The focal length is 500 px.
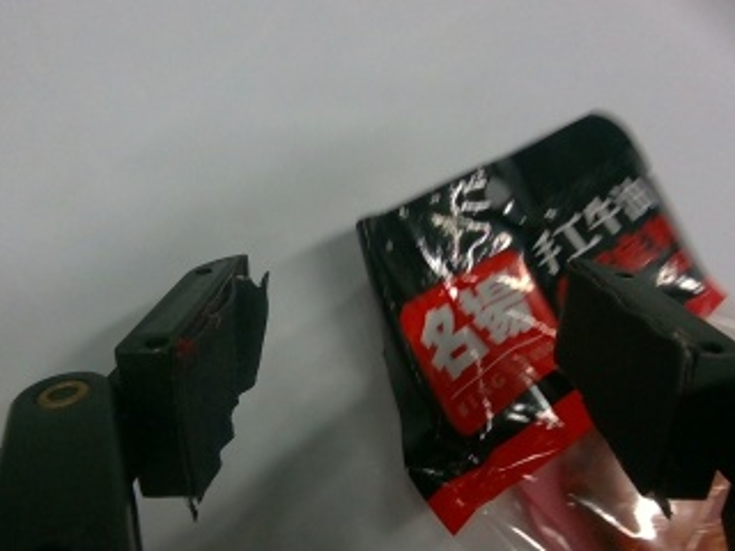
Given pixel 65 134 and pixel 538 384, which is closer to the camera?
pixel 538 384

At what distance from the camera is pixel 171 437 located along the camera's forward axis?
0.222 feet

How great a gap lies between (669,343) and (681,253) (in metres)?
0.084

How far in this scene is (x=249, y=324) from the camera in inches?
3.73

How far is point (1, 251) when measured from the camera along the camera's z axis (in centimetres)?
12.0

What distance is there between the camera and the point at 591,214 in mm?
136

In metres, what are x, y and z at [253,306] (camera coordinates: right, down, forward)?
(-0.022, 0.006, 0.095)

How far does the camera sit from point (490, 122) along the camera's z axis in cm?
16.5

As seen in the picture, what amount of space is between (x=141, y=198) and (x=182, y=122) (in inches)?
1.08

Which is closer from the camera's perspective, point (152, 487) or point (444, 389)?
point (152, 487)

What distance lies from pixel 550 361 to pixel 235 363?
7.3 cm

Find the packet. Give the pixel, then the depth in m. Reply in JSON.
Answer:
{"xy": [483, 334], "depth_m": 0.116}

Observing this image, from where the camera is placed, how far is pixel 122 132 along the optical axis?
0.139m

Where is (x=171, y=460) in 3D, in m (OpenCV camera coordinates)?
(-0.027, 0.026, 0.069)

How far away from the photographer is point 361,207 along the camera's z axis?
0.144 meters

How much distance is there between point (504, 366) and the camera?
0.374 feet

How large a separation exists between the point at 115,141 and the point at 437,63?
0.106m
